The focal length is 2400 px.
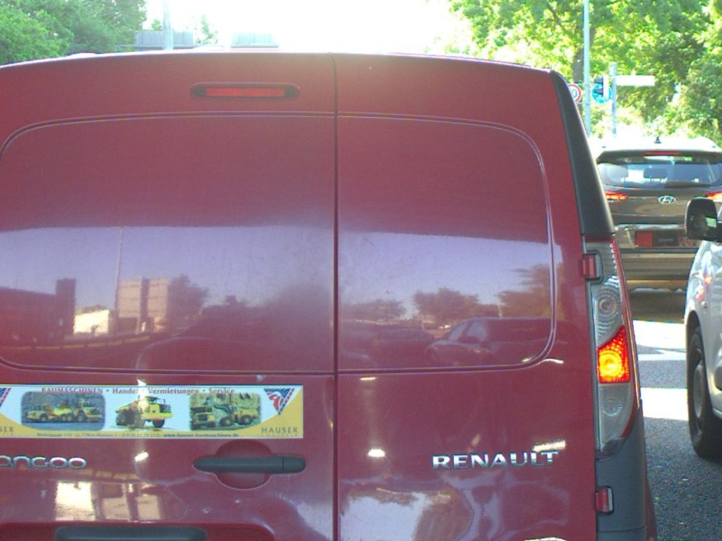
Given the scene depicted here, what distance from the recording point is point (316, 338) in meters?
5.11

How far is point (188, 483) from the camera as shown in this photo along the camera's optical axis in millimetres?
5057

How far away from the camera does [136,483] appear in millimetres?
5084

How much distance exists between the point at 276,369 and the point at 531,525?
64 centimetres

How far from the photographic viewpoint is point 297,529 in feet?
16.7

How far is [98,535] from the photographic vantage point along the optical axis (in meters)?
5.10

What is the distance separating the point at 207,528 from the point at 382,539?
370 mm

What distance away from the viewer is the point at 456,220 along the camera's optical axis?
5.07 meters

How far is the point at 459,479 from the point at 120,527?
73 centimetres

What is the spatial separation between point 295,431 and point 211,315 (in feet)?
0.99

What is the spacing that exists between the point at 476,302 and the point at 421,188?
0.89 ft

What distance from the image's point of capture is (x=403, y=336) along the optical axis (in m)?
5.10

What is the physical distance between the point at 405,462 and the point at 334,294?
0.38m

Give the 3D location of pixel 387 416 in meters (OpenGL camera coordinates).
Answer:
(0.06, -0.31, -5.11)

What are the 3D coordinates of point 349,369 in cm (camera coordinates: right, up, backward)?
(-2, -21, -508)

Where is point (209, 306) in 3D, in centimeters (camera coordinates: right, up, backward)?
(-32, -8, -510)

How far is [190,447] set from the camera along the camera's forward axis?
5.10 metres

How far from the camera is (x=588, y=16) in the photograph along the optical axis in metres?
76.9
